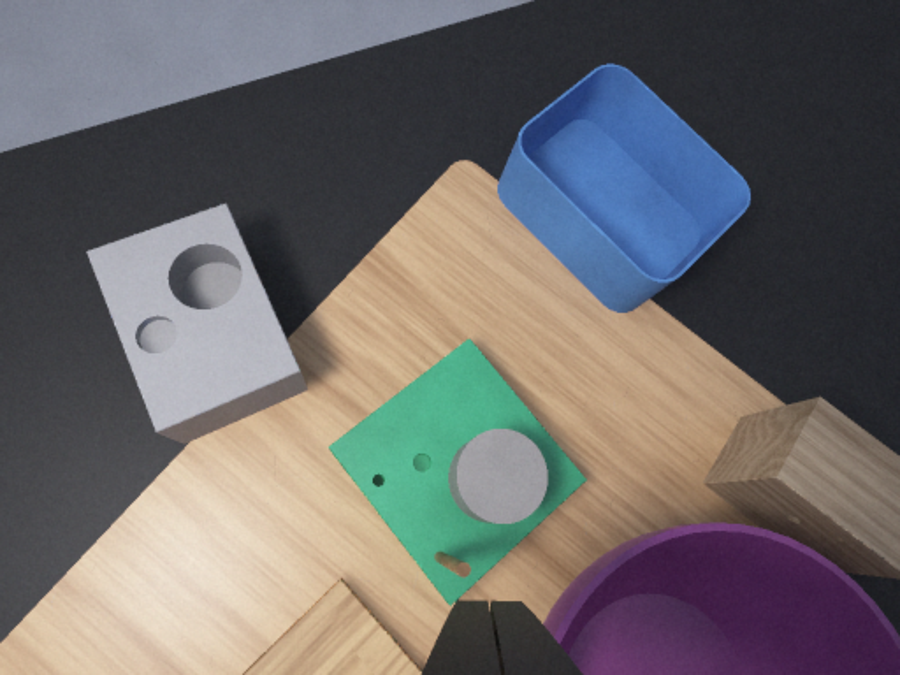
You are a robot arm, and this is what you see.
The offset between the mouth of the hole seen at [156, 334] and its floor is 0.6 centimeters.
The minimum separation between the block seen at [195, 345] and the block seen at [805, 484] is 22.6 centimeters.
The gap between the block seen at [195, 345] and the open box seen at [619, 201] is 15.1 centimeters.
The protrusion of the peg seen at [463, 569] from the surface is 7.0 centimeters.
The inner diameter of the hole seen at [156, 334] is 1.8 centimeters.
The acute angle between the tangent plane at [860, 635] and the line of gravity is 8°.
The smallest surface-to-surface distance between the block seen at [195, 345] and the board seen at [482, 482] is 3.3 centimeters.
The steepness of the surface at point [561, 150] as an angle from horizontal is 0°.
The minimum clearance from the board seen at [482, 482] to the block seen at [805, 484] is 7.5 centimeters.
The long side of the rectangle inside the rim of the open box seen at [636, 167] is 11.3 centimeters.
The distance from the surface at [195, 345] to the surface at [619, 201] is 26.3 centimeters.
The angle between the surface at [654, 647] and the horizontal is 0°.
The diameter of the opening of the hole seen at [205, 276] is 3.3 centimeters.
